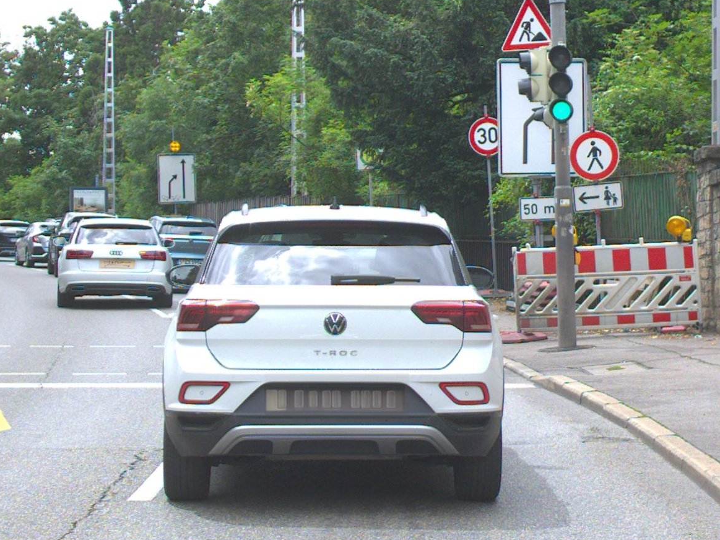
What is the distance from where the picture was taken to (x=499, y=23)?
110 ft

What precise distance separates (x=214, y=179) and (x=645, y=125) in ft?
133

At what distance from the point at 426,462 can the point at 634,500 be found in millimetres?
2112

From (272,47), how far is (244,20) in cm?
275

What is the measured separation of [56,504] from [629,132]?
19.2 meters

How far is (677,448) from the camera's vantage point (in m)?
13.6

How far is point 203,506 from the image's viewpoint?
1053cm

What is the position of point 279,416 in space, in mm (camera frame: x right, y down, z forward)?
(-384, 693, 10128)

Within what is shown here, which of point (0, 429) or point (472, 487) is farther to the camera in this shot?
point (0, 429)

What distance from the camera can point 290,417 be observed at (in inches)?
398

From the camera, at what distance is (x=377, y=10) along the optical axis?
36.7 m

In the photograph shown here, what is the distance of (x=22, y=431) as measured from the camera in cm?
1550

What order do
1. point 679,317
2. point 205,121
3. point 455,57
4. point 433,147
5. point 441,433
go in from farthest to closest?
1. point 205,121
2. point 433,147
3. point 455,57
4. point 679,317
5. point 441,433

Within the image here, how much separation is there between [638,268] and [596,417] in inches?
292

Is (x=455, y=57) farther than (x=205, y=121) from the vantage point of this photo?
No

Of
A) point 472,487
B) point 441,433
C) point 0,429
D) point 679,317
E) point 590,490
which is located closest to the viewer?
point 441,433

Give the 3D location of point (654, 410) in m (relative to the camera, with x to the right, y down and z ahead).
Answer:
(2.21, 1.05, 15.89)

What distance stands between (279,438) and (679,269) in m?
14.1

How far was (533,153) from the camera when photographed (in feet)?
95.5

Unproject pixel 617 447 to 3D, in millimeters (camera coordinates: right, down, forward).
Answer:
(1733, 1186, 14249)

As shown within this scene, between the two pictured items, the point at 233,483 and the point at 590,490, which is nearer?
the point at 233,483

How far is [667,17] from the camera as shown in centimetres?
3424

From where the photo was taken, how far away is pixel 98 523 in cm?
1093
